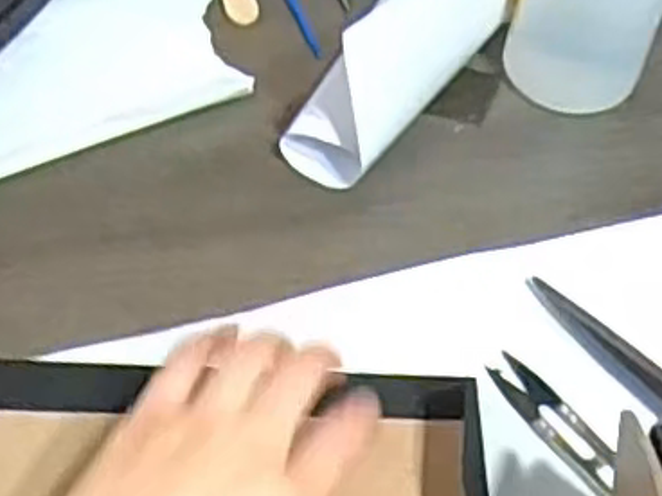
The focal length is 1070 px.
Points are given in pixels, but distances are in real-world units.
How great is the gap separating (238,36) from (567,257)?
23.0 cm

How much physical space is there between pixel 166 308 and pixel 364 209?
4.65 inches

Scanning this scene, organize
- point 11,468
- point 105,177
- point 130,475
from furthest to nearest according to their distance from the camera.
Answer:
point 105,177 > point 11,468 > point 130,475

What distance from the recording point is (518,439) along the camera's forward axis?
47.8cm

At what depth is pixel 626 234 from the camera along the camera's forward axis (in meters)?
0.553

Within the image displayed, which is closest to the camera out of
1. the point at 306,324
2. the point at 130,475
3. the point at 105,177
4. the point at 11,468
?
the point at 130,475

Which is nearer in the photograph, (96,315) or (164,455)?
(164,455)

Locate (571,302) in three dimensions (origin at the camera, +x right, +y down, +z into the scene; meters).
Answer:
(0.115, 0.026, 0.520)

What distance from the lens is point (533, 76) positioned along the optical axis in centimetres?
60.3

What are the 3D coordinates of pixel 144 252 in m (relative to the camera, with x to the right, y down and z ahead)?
(-0.093, 0.002, 0.531)

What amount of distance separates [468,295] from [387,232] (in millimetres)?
60

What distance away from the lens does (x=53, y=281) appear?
514 millimetres

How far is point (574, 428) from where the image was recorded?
480 mm

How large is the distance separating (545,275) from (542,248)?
0.020 meters

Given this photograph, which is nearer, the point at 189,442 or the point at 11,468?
the point at 189,442

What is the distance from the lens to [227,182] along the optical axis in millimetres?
563

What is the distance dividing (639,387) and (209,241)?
0.216 metres

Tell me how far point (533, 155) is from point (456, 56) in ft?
0.234

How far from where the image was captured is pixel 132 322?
1.644ft

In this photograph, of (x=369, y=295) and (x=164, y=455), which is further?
(x=369, y=295)

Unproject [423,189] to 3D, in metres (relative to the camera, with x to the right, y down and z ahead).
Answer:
(0.049, -0.031, 0.577)

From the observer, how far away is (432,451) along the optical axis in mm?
456

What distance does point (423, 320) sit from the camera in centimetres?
50.8
